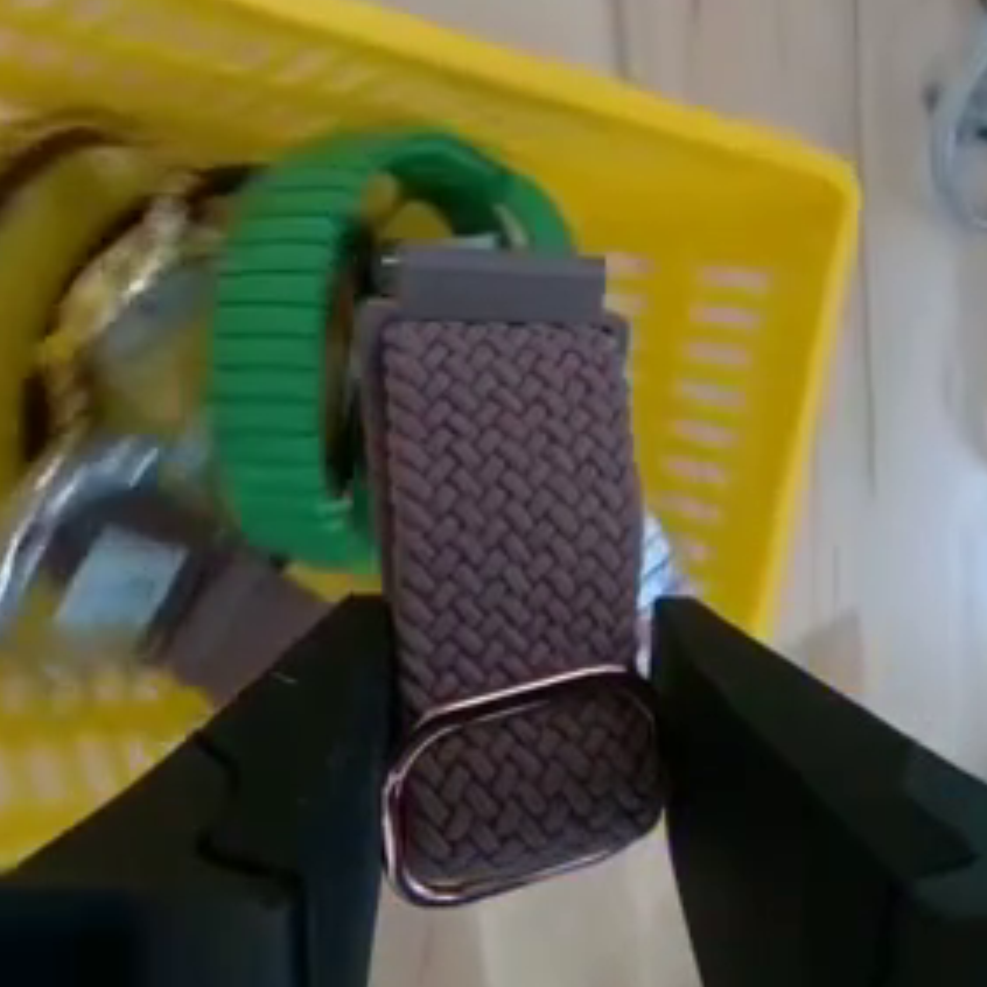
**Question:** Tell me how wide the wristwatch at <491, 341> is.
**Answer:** 2.2 cm or so.

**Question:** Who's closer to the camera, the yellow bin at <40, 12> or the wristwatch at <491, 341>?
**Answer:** Pretty sure it's the wristwatch.

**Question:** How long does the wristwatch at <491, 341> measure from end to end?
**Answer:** I'd put the wristwatch at <491, 341> at 5.4 cm.

